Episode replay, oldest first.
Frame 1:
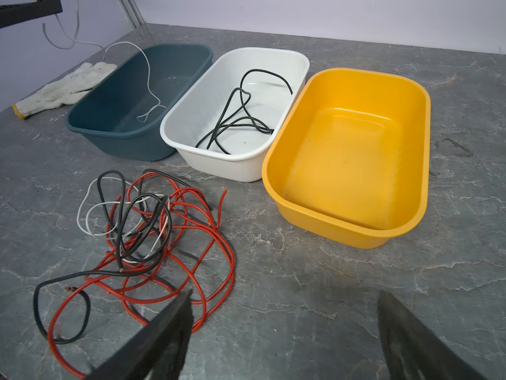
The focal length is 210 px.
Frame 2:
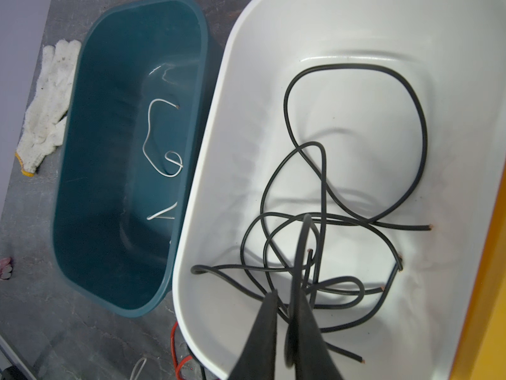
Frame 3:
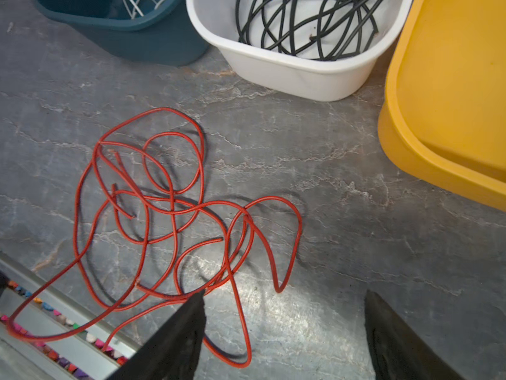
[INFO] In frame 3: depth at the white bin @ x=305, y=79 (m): 0.160
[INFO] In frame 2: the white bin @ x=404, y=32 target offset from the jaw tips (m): 0.080 to the right; 0.107 up; 0.102 forward
